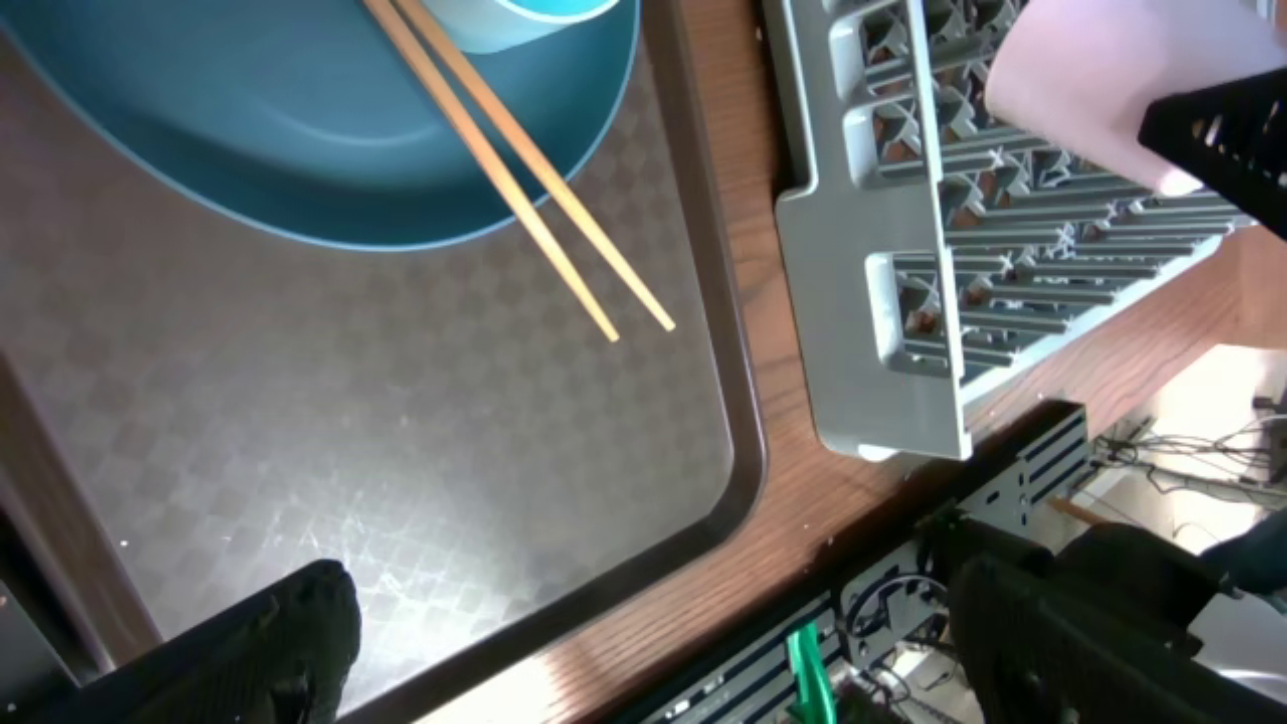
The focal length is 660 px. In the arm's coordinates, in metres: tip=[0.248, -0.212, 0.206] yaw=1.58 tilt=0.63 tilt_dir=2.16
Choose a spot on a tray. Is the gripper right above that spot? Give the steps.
Tray: pixel (377, 411)
Going straight down, the gripper lands at: (385, 383)
Offset right in the picture: about -0.003 m
Offset up in the picture: about -0.012 m
Picture right, in the arm's axes = (cos(yaw), sin(yaw)) = (cos(1.58), sin(1.58)) = (-0.009, 1.000)
Picture up, in the arm's axes = (-sin(yaw), cos(yaw)) = (-1.000, -0.009)
Move = offset right * picture right + offset up * picture up = -0.003 * (-0.009, 1.000) + (-0.012) * (-1.000, -0.009) = (0.012, -0.003) m
Target = tip + move = (0.248, -0.212) + (0.012, -0.003) = (0.260, -0.215) m
Distance to move = sqrt(0.012^2 + (-0.003)^2) = 0.012 m
Lined up (within 0.02 m)? 0.012 < 0.02, so yes
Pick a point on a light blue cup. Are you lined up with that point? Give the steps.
Light blue cup: pixel (489, 33)
Going straight down, the gripper lands at: (385, 383)
Offset right in the picture: about 0.031 m
Offset up in the picture: about 0.132 m
Picture right, in the arm's axes = (cos(yaw), sin(yaw)) = (cos(1.58), sin(1.58)) = (-0.009, 1.000)
Picture up, in the arm's axes = (-sin(yaw), cos(yaw)) = (-1.000, -0.009)
Move = offset right * picture right + offset up * picture up = 0.031 * (-0.009, 1.000) + 0.132 * (-1.000, -0.009) = (-0.132, 0.030) m
Target = tip + move = (0.248, -0.212) + (-0.132, 0.030) = (0.116, -0.182) m
Distance to move = sqrt((-0.132)^2 + 0.030^2) = 0.135 m
Lined up (within 0.02 m)? 0.135 >= 0.02, so no
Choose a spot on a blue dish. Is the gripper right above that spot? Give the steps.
Blue dish: pixel (256, 97)
Going straight down, the gripper lands at: (385, 383)
Offset right in the picture: about -0.042 m
Offset up in the picture: about 0.109 m
Picture right, in the arm's axes = (cos(yaw), sin(yaw)) = (cos(1.58), sin(1.58)) = (-0.009, 1.000)
Picture up, in the arm's axes = (-sin(yaw), cos(yaw)) = (-1.000, -0.009)
Move = offset right * picture right + offset up * picture up = -0.042 * (-0.009, 1.000) + 0.109 * (-1.000, -0.009) = (-0.109, -0.043) m
Target = tip + move = (0.248, -0.212) + (-0.109, -0.043) = (0.139, -0.255) m
Distance to move = sqrt((-0.109)^2 + (-0.043)^2) = 0.117 m
Lined up (within 0.02 m)? 0.117 >= 0.02, so no
